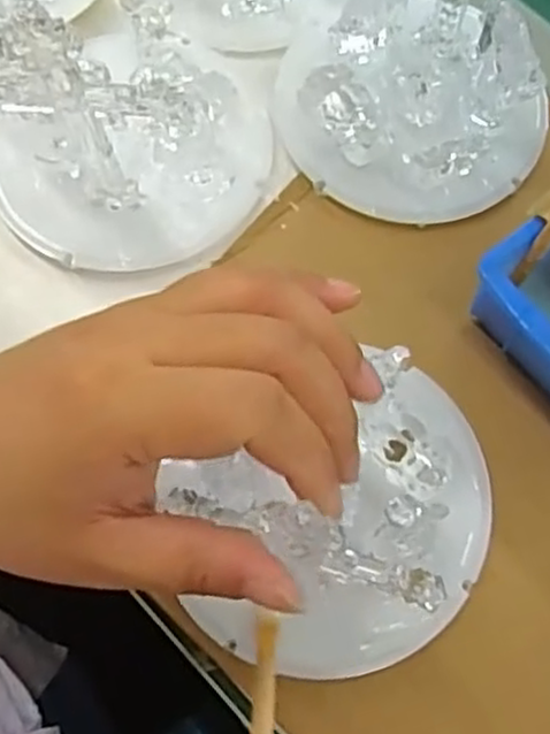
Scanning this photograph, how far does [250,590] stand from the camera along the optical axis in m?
0.216

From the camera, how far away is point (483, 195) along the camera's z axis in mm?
376

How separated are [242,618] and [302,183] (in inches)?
7.64

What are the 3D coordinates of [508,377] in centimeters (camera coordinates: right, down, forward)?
(10.2, 0.5, 35.6)

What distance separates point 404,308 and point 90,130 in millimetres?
152

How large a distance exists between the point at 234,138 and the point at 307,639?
22.3 centimetres

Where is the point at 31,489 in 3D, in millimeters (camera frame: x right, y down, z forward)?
(-59, 30, 212)

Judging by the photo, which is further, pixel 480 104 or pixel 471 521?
pixel 480 104

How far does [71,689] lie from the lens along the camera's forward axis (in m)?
0.651

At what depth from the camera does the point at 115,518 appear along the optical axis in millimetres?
221

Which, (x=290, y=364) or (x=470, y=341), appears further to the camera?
(x=470, y=341)

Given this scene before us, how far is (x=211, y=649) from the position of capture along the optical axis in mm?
319

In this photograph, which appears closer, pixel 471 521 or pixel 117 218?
pixel 471 521

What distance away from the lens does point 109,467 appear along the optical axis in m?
0.207

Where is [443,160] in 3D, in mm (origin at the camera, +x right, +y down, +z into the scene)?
(79, -97, 377)

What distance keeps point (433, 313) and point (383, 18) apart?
14.5cm

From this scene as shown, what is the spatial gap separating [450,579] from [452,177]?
0.181 metres

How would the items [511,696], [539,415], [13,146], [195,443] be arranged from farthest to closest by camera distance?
[13,146]
[539,415]
[511,696]
[195,443]

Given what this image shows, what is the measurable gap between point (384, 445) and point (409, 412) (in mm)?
17

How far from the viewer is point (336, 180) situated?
38.1 cm

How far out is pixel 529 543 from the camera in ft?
1.100

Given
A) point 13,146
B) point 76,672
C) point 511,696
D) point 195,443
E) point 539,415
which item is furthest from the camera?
point 76,672

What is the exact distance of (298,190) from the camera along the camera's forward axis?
38.5cm
